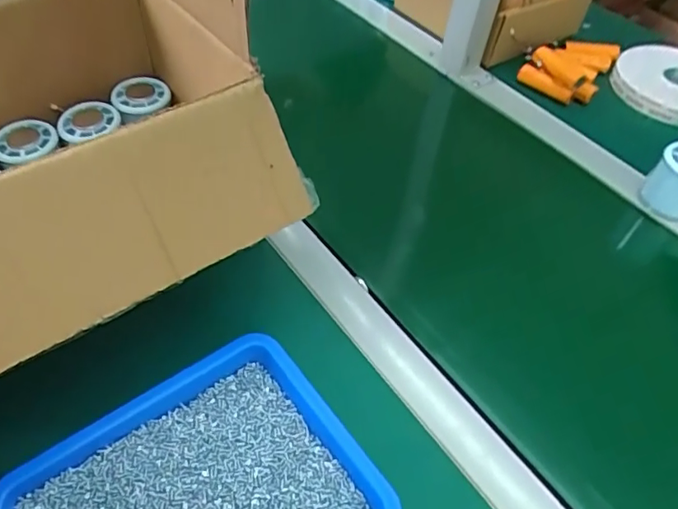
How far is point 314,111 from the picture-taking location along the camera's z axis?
2.282 ft

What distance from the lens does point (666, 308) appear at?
63.8cm

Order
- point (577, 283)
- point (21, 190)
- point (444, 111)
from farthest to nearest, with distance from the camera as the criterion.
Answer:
point (444, 111) > point (577, 283) > point (21, 190)

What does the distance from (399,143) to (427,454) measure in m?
0.53

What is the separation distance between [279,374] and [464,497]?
0.512 feet

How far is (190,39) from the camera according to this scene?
45.4 cm

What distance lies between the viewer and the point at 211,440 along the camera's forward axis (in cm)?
38.3

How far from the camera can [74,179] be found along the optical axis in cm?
31.9

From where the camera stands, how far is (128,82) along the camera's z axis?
0.54 m

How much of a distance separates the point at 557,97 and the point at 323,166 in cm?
31.1

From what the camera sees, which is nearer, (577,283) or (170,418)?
(170,418)

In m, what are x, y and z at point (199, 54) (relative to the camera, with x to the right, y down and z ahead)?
(-0.122, -0.174, 0.466)

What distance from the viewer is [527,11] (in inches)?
27.99

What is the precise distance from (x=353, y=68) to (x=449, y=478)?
0.70 m

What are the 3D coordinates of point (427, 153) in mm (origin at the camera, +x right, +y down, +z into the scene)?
(133, -155, 844)

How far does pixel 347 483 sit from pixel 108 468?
0.16 meters

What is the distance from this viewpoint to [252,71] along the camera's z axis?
0.39 m

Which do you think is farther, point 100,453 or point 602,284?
point 602,284

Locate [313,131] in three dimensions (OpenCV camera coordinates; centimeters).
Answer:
(-3.5, -16.2, 71.9)

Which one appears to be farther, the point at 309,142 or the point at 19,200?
the point at 309,142

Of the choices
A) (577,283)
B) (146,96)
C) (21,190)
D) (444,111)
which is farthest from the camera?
(444,111)

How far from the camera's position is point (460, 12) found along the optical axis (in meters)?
0.67

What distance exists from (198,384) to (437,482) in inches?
7.35
